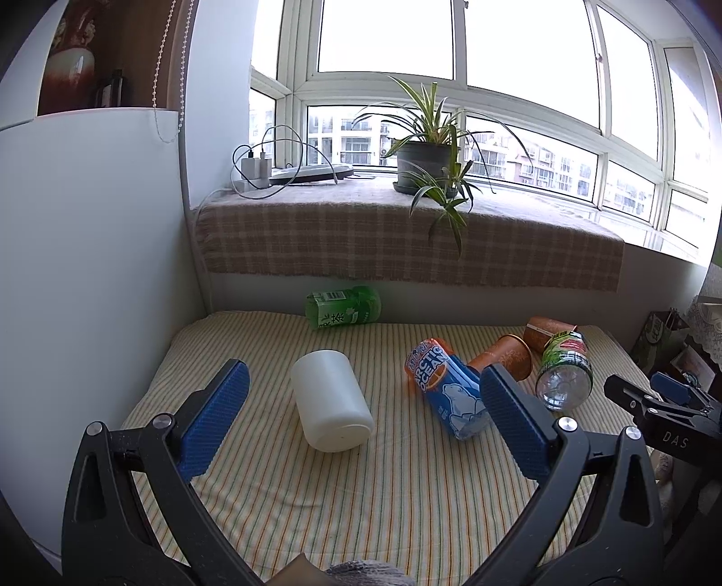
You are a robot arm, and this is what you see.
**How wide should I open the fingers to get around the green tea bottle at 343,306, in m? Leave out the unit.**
0.06

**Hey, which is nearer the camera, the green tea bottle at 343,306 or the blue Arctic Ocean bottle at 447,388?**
blue Arctic Ocean bottle

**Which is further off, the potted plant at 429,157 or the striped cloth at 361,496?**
potted plant

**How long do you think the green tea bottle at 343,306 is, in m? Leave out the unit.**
0.13

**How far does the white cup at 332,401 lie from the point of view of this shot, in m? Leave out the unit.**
0.25

